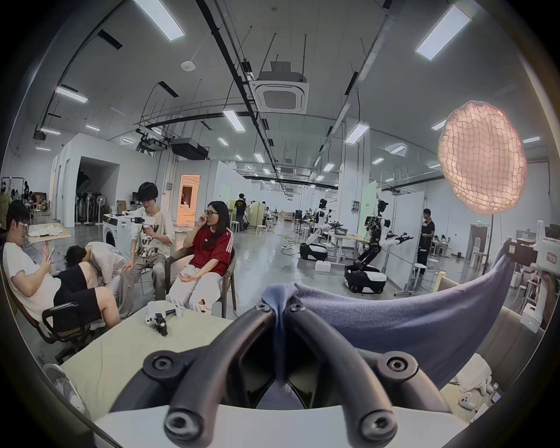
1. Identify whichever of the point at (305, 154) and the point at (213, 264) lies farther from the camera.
the point at (305, 154)
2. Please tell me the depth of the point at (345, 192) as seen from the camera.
It's about 18.5 feet away.
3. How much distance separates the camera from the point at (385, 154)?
The depth is 20.0 feet.
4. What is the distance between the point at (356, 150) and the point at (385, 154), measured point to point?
Around 6.4 feet, point to point.
